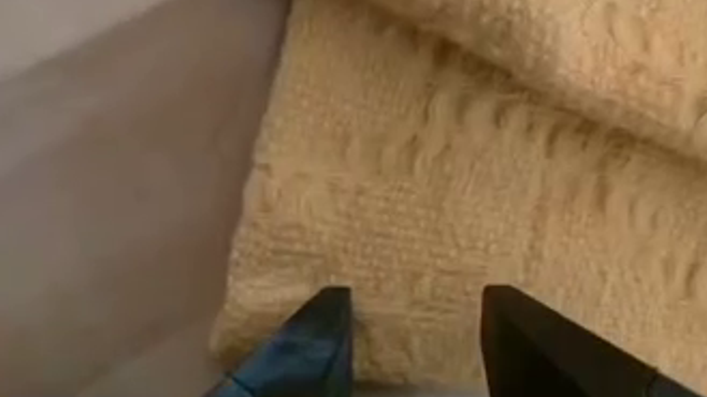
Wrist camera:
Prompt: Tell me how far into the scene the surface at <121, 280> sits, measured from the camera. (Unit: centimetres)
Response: 10.1cm.

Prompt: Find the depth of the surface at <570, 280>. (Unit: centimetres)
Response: 12.2cm.

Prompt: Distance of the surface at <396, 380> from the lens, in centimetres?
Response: 11.3cm.

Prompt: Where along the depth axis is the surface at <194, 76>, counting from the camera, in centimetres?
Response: 10.3cm.

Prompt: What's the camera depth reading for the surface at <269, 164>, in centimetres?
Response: 10.8cm.

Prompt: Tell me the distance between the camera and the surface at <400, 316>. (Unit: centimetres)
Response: 11.2cm.

